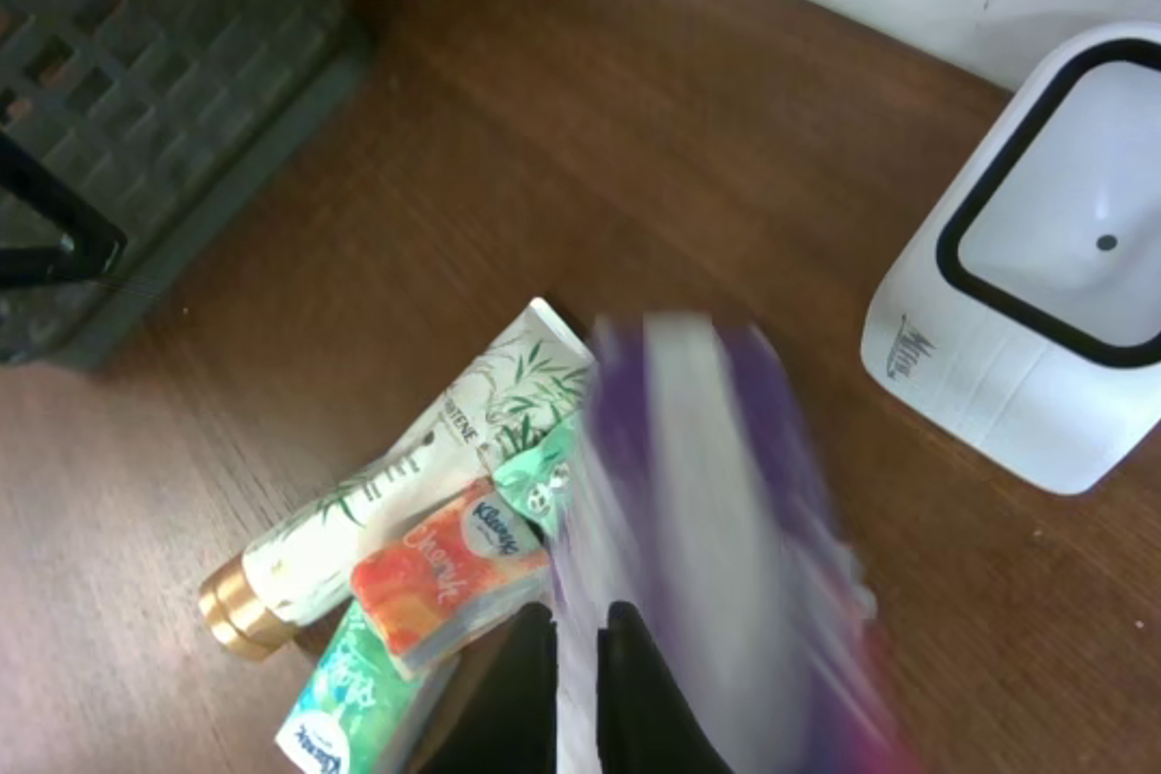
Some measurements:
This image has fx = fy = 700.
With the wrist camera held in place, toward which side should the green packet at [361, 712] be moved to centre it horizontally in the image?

Right

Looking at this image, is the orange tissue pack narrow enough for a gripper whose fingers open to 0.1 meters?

Yes

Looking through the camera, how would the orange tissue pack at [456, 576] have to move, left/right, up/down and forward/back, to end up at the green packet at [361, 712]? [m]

Left 0.041 meters; down 0.059 meters; forward 0.006 meters

